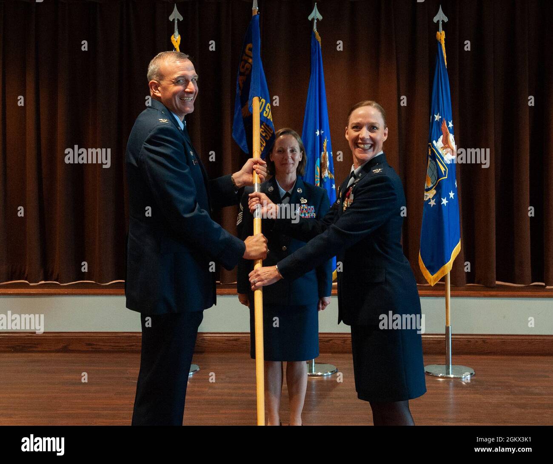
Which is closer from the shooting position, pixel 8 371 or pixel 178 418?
pixel 178 418

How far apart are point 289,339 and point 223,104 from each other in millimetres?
2869

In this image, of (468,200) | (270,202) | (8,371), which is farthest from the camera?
(468,200)

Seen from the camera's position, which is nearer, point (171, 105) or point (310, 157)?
point (171, 105)

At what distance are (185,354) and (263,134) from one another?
135cm

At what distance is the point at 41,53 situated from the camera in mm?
5105

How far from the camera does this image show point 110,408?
3348 millimetres

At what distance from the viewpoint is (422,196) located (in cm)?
507

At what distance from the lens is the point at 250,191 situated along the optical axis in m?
3.01

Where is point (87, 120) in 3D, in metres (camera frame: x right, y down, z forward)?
(-1.80, -1.06, 5.18)

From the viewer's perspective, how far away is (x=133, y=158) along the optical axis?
2.11 metres

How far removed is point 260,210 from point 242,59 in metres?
0.82

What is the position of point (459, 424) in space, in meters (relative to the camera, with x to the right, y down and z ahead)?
(1.03, 1.09, 3.08)

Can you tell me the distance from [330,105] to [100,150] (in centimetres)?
222

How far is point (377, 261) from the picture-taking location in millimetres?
2088

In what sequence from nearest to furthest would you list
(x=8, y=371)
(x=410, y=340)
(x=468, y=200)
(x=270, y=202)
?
1. (x=410, y=340)
2. (x=270, y=202)
3. (x=8, y=371)
4. (x=468, y=200)

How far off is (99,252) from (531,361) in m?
3.90

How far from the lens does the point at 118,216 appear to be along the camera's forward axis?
5.22m

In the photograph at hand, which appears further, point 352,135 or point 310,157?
point 310,157

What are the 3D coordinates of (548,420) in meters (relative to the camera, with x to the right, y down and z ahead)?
(1.56, 1.08, 3.12)

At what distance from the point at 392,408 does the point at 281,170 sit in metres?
1.45

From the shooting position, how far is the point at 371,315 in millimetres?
2041

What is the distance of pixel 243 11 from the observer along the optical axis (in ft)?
16.7
